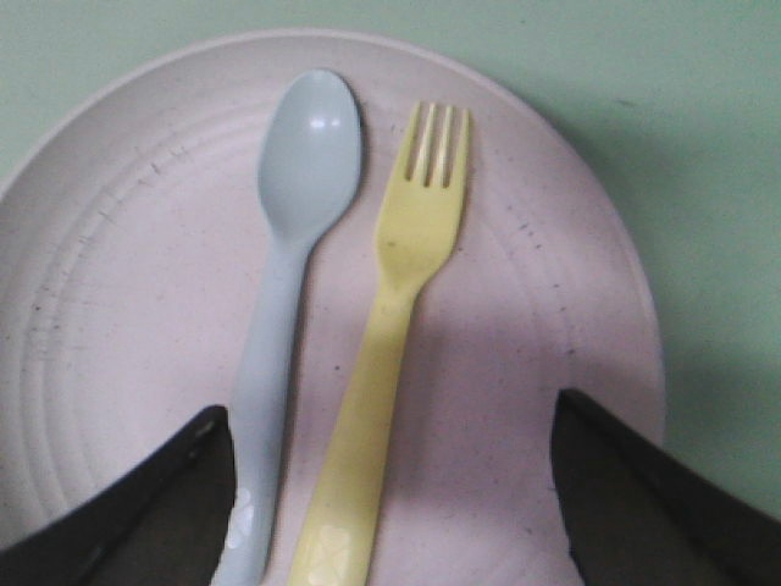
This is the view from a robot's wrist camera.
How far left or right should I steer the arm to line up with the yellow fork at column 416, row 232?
right: 0.6cm
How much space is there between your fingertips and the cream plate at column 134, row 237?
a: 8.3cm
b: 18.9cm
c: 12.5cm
c
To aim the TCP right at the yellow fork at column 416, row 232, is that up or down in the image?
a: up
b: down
a
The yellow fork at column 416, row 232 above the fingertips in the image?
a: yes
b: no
a
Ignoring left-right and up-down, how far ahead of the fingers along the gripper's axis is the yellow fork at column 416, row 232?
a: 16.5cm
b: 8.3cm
b
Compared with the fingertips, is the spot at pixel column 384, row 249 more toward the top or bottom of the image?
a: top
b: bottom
a
